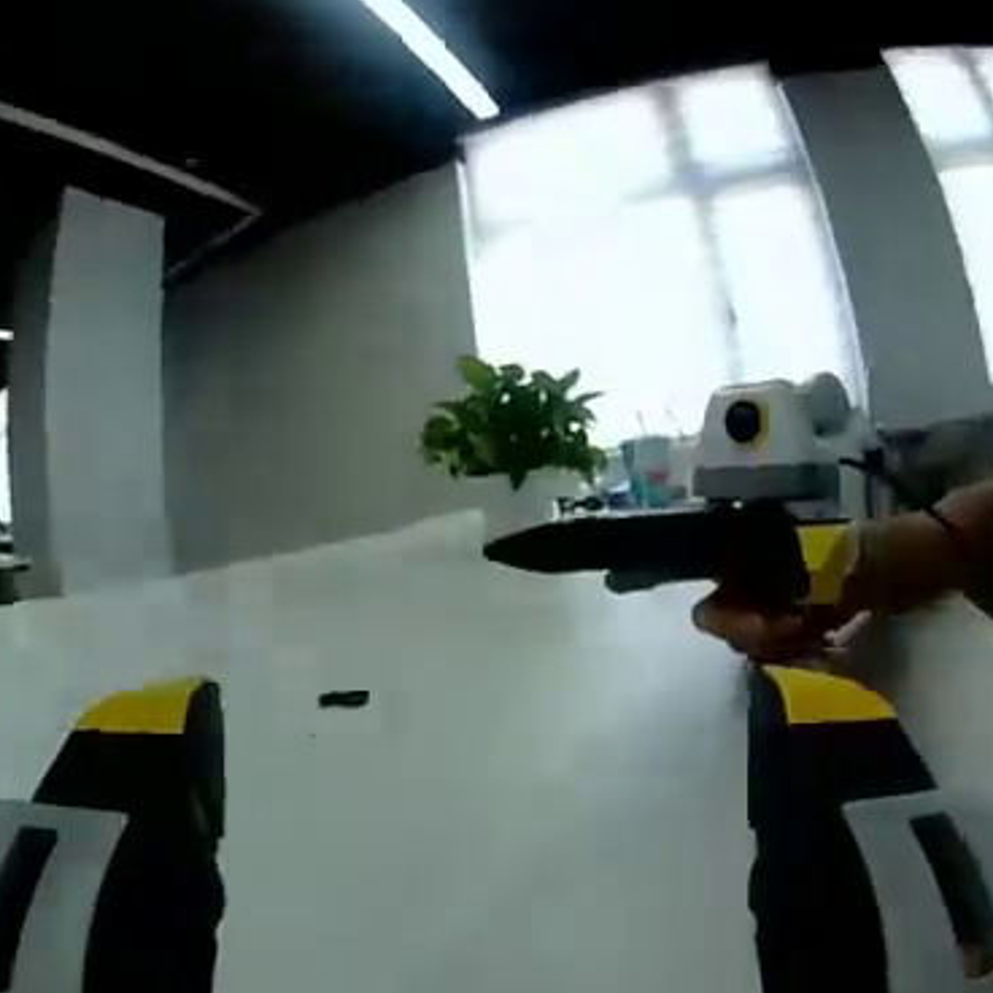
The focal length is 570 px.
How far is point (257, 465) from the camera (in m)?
3.295
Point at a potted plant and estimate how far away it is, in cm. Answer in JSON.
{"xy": [514, 435], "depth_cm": 102.8}
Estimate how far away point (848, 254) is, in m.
1.961
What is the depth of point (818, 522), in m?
0.255
